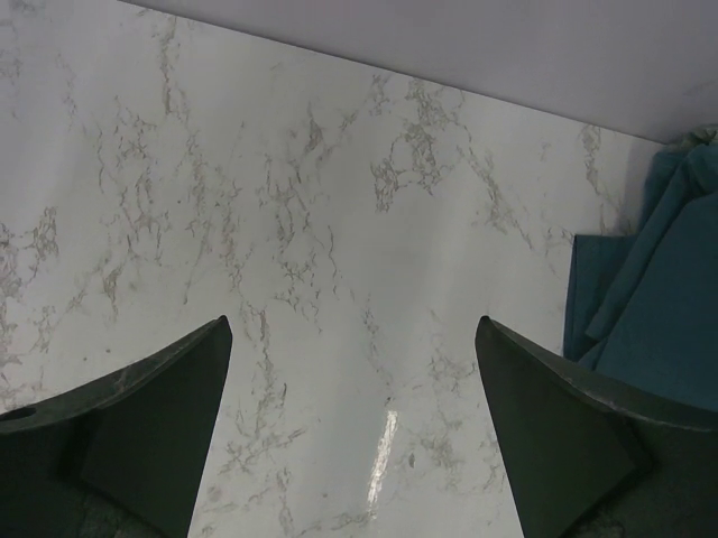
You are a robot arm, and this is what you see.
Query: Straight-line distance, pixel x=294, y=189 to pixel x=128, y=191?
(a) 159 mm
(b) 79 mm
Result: (a)
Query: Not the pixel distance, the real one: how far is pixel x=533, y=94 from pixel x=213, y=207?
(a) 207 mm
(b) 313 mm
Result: (b)
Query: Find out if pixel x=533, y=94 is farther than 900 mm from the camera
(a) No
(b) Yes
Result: (a)
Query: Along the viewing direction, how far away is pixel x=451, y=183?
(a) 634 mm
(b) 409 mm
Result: (b)
